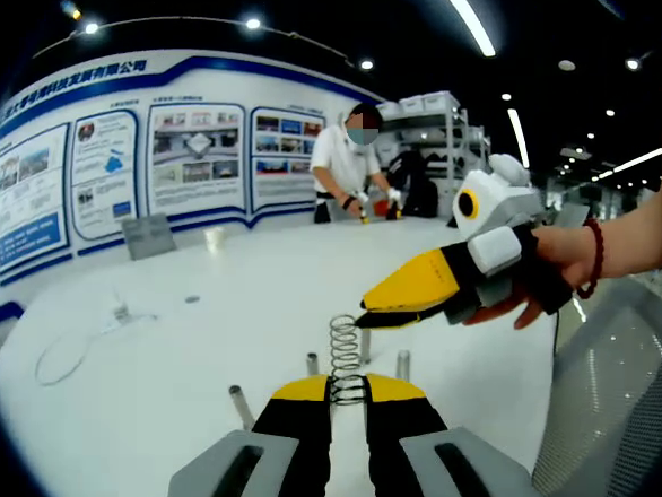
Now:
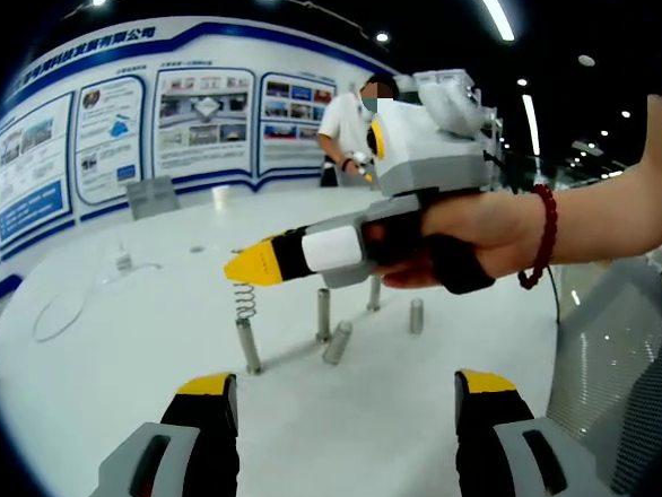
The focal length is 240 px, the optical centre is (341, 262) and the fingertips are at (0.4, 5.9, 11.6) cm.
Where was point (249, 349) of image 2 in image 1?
[243, 414]
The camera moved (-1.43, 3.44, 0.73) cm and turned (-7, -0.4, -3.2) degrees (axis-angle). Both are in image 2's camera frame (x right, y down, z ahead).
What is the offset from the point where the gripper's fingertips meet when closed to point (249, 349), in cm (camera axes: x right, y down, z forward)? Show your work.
Same point in image 1: (243, 414)
Lens distortion: too large to triangulate
Depth ~ 17.6 cm
Right of the camera ~ -7.6 cm
Down from the camera ~ 7.1 cm
From the fingertips = (right, down, depth) - fingertips = (-7.6, 7.1, 17.6) - (0.4, 5.9, 11.6) = (-8.0, 1.2, 6.0) cm
Between the fingers? no
